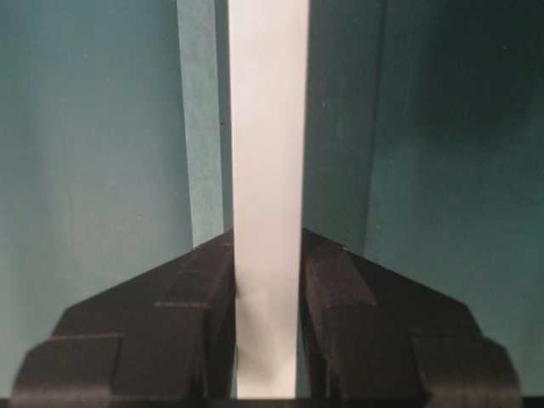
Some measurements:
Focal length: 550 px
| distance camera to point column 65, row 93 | 186 mm. |
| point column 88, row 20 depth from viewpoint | 177 mm. |
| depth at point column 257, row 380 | 133 mm. |
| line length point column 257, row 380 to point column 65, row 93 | 117 mm. |
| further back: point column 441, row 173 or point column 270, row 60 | Point column 441, row 173. |
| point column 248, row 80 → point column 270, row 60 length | 6 mm. |
